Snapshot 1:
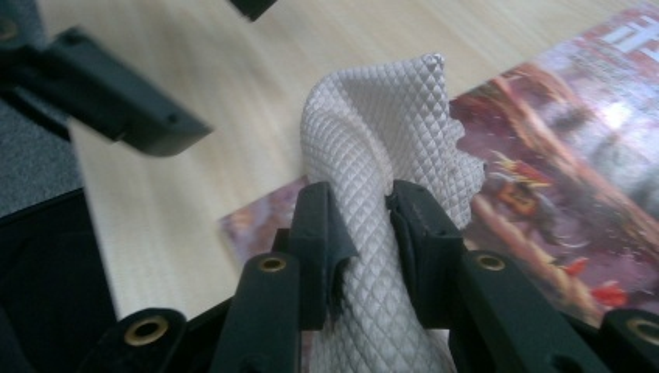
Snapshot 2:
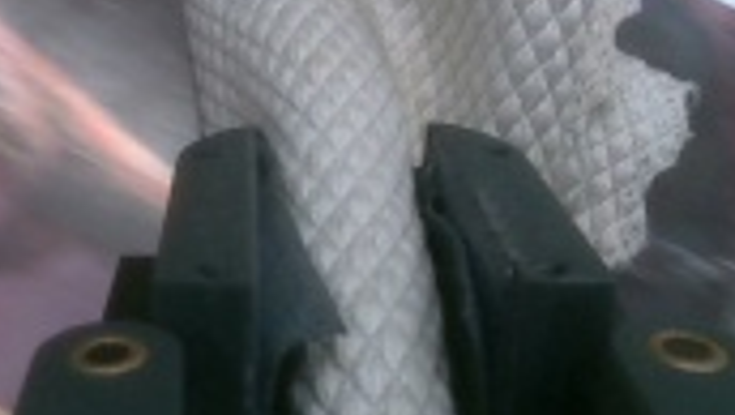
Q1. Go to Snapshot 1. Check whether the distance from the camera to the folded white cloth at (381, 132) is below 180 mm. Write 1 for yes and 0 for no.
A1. 1

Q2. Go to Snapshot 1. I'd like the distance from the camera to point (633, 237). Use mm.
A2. 118 mm

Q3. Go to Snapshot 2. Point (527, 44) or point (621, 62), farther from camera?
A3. point (621, 62)

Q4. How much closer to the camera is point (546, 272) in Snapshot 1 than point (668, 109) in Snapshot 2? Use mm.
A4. 22 mm

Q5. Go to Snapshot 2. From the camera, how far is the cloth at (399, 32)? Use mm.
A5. 101 mm

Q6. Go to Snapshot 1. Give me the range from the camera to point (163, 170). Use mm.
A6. 133 mm

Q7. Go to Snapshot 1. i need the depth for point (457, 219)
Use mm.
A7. 104 mm

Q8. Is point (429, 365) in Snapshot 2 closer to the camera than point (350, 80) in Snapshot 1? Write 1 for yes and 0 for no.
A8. 1

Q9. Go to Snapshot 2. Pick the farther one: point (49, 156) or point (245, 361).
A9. point (49, 156)

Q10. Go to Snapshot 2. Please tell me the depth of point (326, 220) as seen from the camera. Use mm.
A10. 83 mm

